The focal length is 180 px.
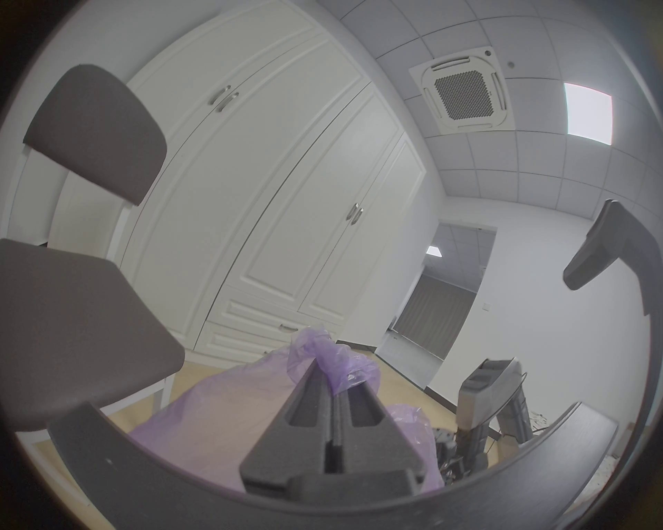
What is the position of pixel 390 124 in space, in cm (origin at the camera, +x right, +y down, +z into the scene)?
(37.1, -87.8, 90.2)

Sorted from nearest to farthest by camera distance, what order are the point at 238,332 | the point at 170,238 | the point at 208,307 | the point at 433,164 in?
1. the point at 170,238
2. the point at 208,307
3. the point at 238,332
4. the point at 433,164

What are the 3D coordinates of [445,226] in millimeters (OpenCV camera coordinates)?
(2506, -861, 3443)

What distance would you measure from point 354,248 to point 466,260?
15.159ft

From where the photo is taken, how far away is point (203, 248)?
0.584 m

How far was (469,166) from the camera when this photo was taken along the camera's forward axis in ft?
6.129

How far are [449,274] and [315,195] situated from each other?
6.256 m

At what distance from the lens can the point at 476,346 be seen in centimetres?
161.0

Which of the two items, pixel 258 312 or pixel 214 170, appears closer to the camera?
pixel 214 170

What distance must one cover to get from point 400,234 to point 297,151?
175.9 centimetres

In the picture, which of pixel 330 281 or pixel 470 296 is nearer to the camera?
pixel 330 281

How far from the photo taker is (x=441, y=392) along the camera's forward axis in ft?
5.342

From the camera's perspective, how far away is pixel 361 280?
1.119 metres

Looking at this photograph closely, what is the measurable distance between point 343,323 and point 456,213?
8.672 ft

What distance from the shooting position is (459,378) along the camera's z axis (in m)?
1.585

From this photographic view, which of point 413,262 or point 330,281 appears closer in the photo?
point 330,281

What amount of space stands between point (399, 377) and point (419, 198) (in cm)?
235.1

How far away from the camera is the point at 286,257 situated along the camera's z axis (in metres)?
0.793

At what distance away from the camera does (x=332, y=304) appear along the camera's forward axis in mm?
1035

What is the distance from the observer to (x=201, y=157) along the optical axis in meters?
0.485

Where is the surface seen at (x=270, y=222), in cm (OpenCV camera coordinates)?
(-25.0, -17.8, 70.5)

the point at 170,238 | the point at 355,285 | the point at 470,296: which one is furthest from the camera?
the point at 470,296

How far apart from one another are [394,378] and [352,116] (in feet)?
8.232
